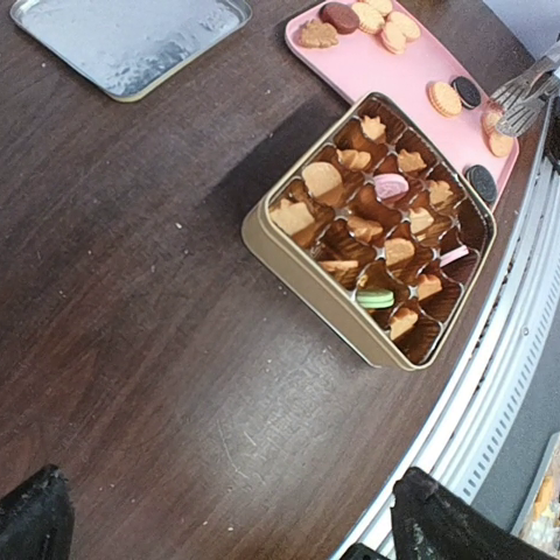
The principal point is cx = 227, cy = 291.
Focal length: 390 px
<question>Express the pink cookie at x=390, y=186's location in a fingertip-centered frame whose axes match the camera (x forward, y right, z up). Units: mm.</question>
<answer>211, 135, 142</answer>
